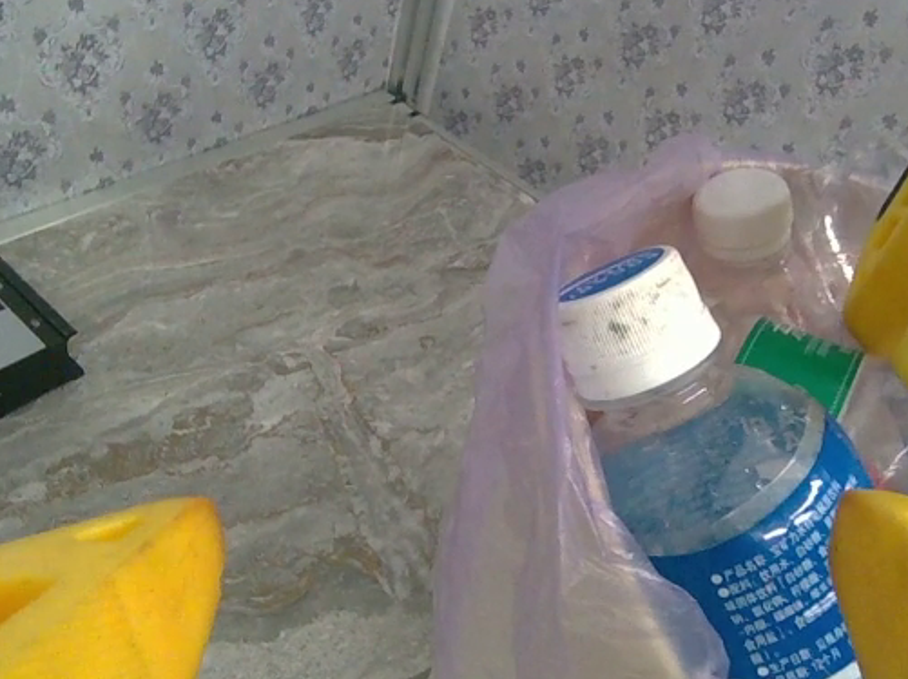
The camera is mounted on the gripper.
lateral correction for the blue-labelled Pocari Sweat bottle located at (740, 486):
right
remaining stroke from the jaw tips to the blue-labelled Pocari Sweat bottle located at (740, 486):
3.0 cm
